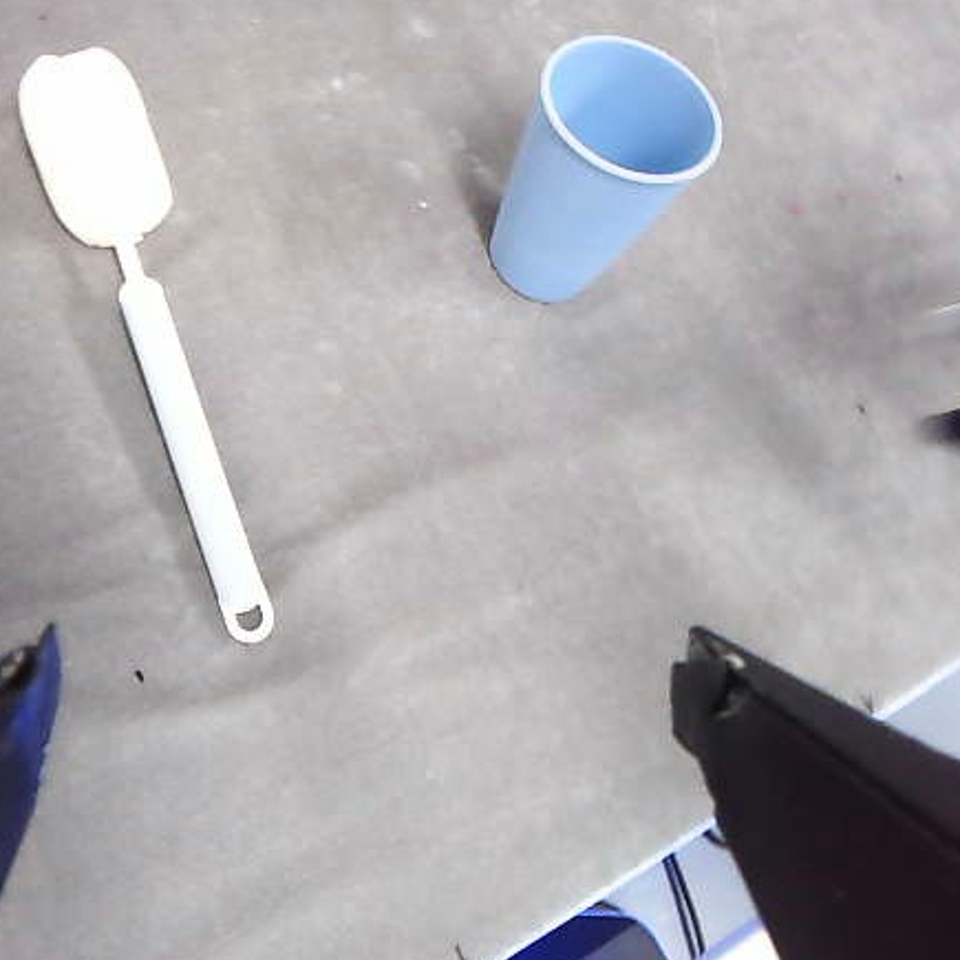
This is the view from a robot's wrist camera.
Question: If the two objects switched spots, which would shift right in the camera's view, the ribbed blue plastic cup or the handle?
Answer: the handle

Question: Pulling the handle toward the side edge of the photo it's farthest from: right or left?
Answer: right

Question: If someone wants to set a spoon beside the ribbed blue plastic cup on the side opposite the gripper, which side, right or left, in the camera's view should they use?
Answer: right

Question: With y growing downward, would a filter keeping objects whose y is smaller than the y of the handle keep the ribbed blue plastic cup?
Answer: yes

